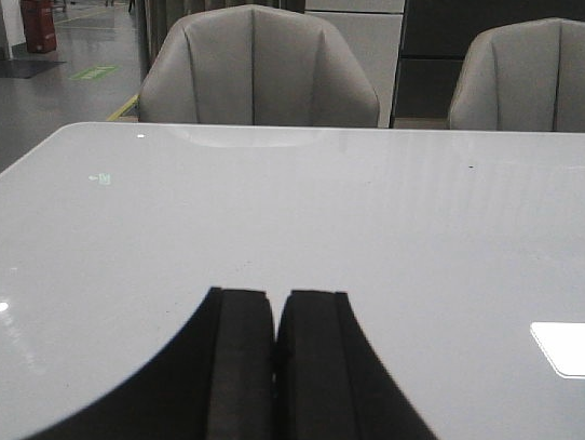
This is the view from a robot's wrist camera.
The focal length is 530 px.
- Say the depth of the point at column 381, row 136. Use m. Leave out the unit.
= 0.864
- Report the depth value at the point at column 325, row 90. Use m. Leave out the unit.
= 1.111
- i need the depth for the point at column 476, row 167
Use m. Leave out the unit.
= 0.746
